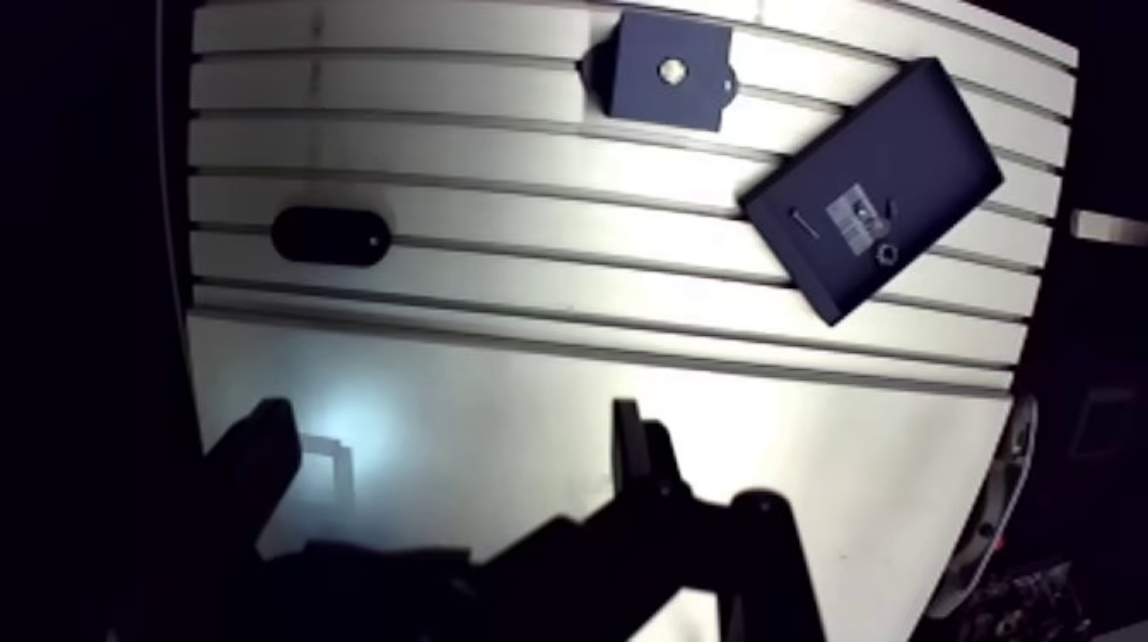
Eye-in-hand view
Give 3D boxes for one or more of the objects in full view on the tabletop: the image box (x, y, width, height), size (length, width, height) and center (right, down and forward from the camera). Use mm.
dark blue tray: [741, 58, 262, 266], [223, 141, 33], [253, -111, 480] mm
black oval object: [272, 207, 121, 59], [100, 42, 20], [-198, -70, 500] mm

